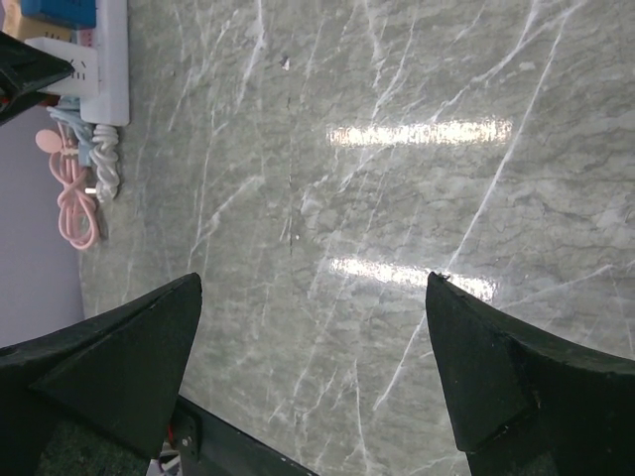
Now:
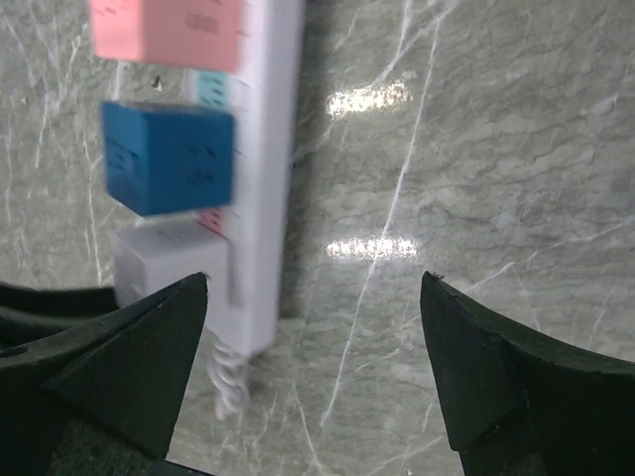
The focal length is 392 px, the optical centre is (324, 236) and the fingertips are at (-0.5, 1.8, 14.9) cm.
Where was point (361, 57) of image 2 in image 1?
[481, 47]
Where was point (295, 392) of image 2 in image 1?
[355, 370]
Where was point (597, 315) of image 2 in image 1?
out of view
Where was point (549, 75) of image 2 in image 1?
out of view
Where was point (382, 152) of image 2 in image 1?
[486, 139]
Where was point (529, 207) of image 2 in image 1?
out of view
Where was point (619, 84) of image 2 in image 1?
out of view
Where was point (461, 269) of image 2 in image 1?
[551, 266]
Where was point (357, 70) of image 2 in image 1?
[475, 60]
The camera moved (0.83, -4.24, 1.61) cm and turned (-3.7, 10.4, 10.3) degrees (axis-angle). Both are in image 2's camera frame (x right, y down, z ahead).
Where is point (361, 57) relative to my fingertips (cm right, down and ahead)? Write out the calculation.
In image 1: (481, 47)
Lens distortion: small
Without the rotation = (481, 47) rotated by (3.7, -10.4, -10.3) degrees = (370, 6)
Disparity in y = 6 − 57 = -51 px
Pixels from centre = 6 − 236 = -230 px
Depth = (focal length × move down − pixels from centre × move ahead) / disparity = (392 × (-4.24) − (-230) × 1.61) / (-51) = (-1662.08 − (-370.3)) / (-51) = -1291.78 / (-51) = 25.3 cm
Right of the camera = (x − centre x) × depth / focal length = (361 − 324) × 25.3 / 392 = 2.4 cm
Down from the camera = (y − centre y) × depth / focal length = (57 − 236) × 25.3 / 392 = -11.6 cm
From the fingertips = (right, down, depth) − fingertips = (2.4, -11.6, 25.3) − (-0.5, 1.8, 14.9) = (2.9, -13.4, 10.4) cm
Between the fingers? no
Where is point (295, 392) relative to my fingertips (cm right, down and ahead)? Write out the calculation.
In image 1: (355, 370)
Lens distortion: small
Without the rotation = (355, 370) rotated by (3.7, -10.4, -10.3) degrees = (305, 341)
Disparity in y = 341 − 392 = -51 px
Pixels from centre = 341 − 236 = 105 px
Depth = (focal length × move down − pixels from centre × move ahead) / disparity = (392 × (-4.24) − 105 × 1.61) / (-51) = (-1662.08 − 169.05) / (-51) = -1831.13 / (-51) = 35.9 cm
Right of the camera = (x − centre x) × depth / focal length = (295 − 324) × 35.9 / 392 = -2.7 cm
Down from the camera = (y − centre y) × depth / focal length = (392 − 236) × 35.9 / 392 = 14.3 cm
From the fingertips = (right, down, depth) − fingertips = (-2.7, 14.3, 35.9) − (-0.5, 1.8, 14.9) = (-2.2, 12.5, 21.0) cm
Between the fingers? no
